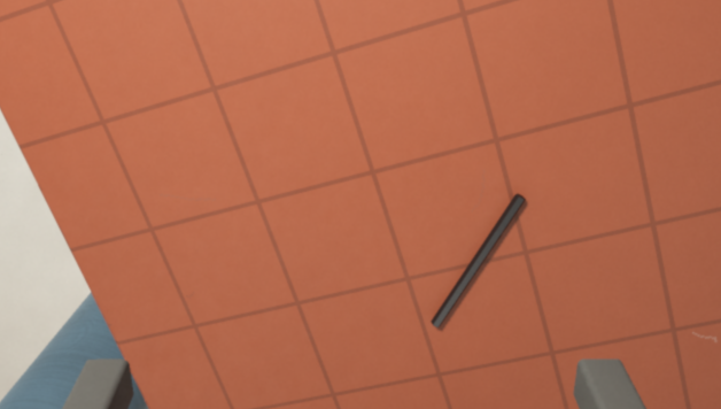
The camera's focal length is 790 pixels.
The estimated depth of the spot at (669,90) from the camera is 0.237 meters.
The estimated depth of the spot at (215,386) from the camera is 0.299 meters.
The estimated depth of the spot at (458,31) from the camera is 0.236 meters.
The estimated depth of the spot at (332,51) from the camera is 0.243 meters.
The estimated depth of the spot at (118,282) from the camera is 0.285 meters.
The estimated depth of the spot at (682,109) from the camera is 0.239 meters.
